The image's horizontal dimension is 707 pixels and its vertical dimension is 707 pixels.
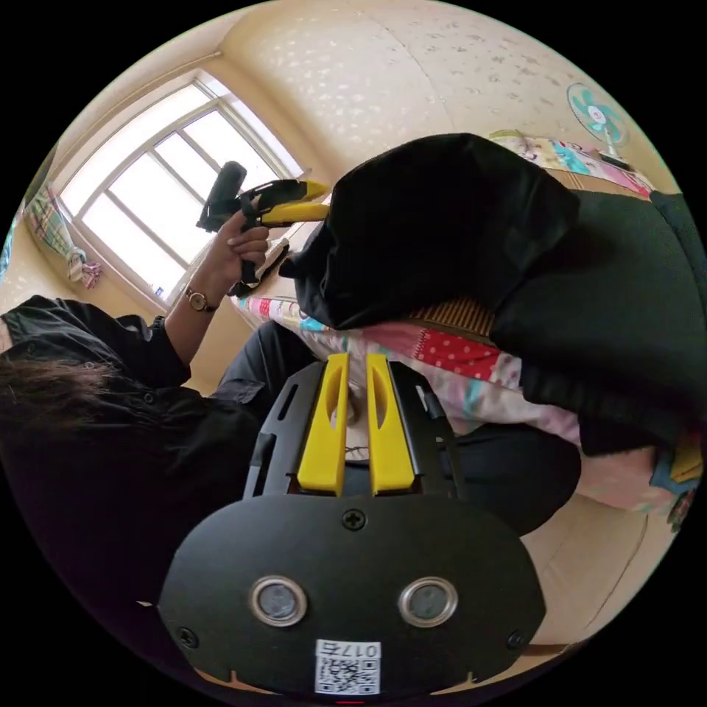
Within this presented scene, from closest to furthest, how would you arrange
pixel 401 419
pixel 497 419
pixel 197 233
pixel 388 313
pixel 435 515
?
pixel 435 515
pixel 401 419
pixel 497 419
pixel 388 313
pixel 197 233

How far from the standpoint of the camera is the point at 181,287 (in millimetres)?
1058

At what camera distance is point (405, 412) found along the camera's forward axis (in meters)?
0.081

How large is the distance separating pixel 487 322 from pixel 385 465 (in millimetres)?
217

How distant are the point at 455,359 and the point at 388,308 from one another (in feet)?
0.338

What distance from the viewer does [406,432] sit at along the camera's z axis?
7.4 cm

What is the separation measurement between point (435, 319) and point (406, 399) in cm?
18.8

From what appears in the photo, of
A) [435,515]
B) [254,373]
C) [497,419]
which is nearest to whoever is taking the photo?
[435,515]

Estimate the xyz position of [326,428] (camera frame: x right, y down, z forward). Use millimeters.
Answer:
(-10, 26, 75)

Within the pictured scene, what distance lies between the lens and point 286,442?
69 mm

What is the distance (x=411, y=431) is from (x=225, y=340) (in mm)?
1585

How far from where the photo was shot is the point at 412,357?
0.245 m

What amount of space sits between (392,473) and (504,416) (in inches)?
7.50

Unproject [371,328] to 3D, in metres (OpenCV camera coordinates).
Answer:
(0.026, -0.048, 0.293)

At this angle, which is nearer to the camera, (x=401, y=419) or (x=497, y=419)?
(x=401, y=419)

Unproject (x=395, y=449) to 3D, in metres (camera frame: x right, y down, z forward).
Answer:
(0.015, 0.031, 0.068)

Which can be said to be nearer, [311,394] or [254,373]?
[311,394]

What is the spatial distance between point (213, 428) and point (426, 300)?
32.1cm

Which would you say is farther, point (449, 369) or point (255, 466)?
point (449, 369)

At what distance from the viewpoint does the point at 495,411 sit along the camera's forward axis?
18.4 cm

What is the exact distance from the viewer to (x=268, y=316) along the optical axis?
55.4cm

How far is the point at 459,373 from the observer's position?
0.206 meters

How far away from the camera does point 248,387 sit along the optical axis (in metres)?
0.344
